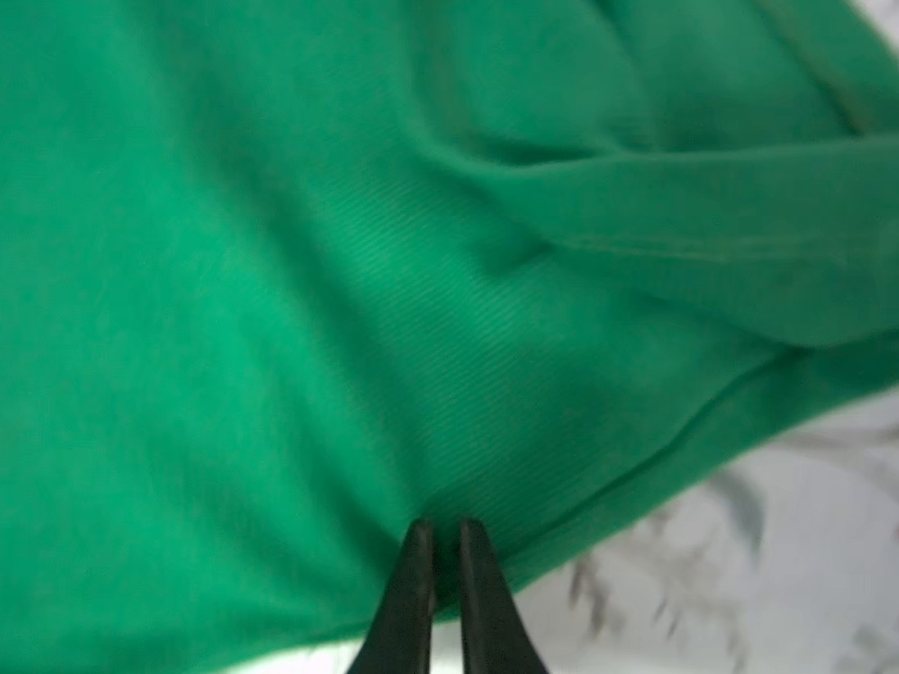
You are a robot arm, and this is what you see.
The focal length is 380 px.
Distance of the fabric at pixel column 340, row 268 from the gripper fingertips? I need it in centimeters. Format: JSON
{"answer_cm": 6.9}

